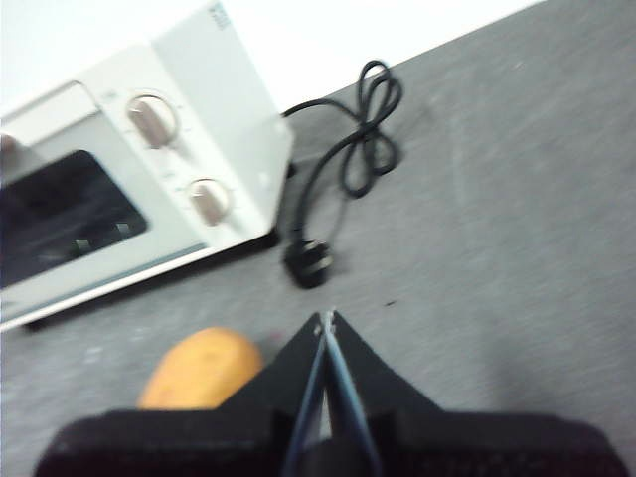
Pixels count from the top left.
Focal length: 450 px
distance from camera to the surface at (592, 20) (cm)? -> 52.5 centimeters.
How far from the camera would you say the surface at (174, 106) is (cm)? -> 33.5 centimeters.
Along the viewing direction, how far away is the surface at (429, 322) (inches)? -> 11.0 inches.
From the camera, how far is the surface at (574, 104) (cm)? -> 39.9 centimeters.
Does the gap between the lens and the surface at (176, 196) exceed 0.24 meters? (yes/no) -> Yes.
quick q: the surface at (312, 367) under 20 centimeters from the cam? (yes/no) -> Yes.
